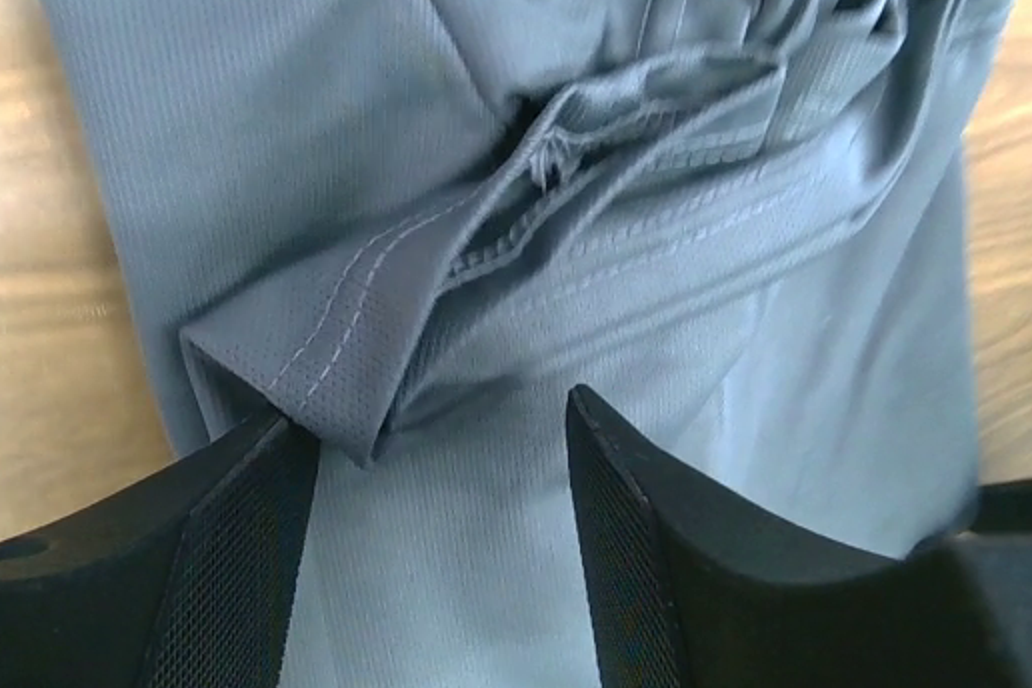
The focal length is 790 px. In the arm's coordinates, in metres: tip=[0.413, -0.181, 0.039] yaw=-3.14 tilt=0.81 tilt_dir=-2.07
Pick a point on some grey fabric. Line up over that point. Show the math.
Grey fabric: at (481, 113)
Where the gripper would land: (433, 399)
Error right in the picture ≈ 0.012 m
Error up in the picture ≈ 0.054 m
Picture right, in the arm's axes = (cos(yaw), sin(yaw)) = (cos(-3.14), sin(-3.14)) = (-1.000, -0.002)
Picture up, in the arm's axes = (-sin(yaw), cos(yaw)) = (0.002, -1.000)
Move = error right × picture right + error up × picture up = 0.012 × (-1.000, -0.002) + 0.054 × (0.002, -1.000) = (-0.012, -0.054) m
Goal = tip + move = (0.413, -0.181) + (-0.012, -0.054) = (0.401, -0.235) m
Length of the move = √((-0.012)² + (-0.054)²) = 0.055 m
Lined up before moving (within 0.02 m)? 0.055 ≥ 0.02, so no
